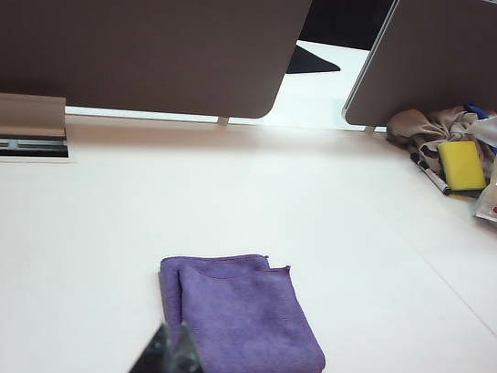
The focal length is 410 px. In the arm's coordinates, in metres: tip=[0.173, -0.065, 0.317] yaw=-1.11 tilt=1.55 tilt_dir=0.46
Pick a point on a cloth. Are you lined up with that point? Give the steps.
Cloth: pixel (243, 319)
Where the gripper would land, going straight down: below the picture
Offset right in the picture ≈ 0.093 m
Offset up in the picture ≈ 0.253 m
Picture right, in the arm's axes = (cos(yaw), sin(yaw)) = (cos(-1.11), sin(-1.11)) = (0.445, -0.896)
Picture up, in the arm's axes = (-sin(yaw), cos(yaw)) = (0.896, 0.445)
Move = offset right · picture right + offset up · picture up = 0.093 · (0.445, -0.896) + 0.253 · (0.896, 0.445) = (0.268, 0.029) m
Target = tip + move = (0.173, -0.065) + (0.268, 0.029) = (0.441, -0.036) m
Distance to move = √(0.268² + 0.029²) = 0.270 m
Lined up (within 0.02 m)? 0.270 ≥ 0.02, so no
